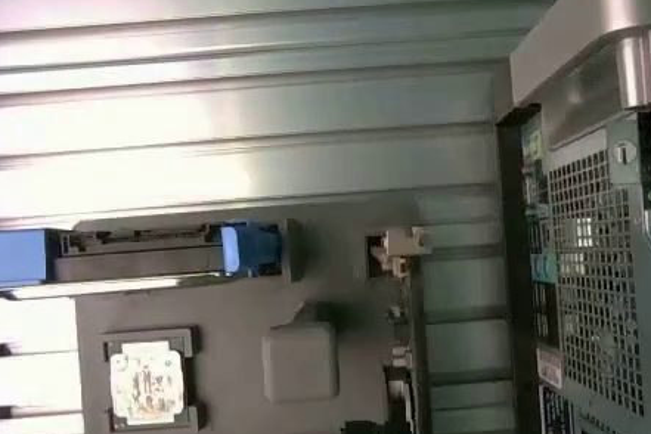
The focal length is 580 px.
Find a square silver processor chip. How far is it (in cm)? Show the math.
Pixel: (148, 388)
Edges: (144, 343), (149, 424)
Apparent size = sqrt((149 - 144)^2 + (424 - 343)^2) = 81 px
Real size ≈ 4.9 cm
Depth = focal length * real size / apparent size = 580 * 4.9 / 81 = 35.1 cm
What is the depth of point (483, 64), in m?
0.37
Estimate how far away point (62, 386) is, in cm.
36.7
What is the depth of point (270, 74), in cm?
37.0
